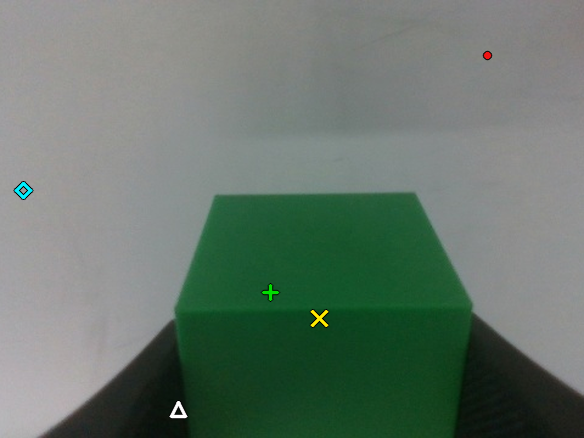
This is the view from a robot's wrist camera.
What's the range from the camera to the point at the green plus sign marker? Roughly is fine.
10 cm.
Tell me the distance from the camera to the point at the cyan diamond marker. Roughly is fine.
19 cm.
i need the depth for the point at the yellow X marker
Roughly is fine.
10 cm.
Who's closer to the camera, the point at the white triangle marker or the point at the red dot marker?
The point at the white triangle marker.
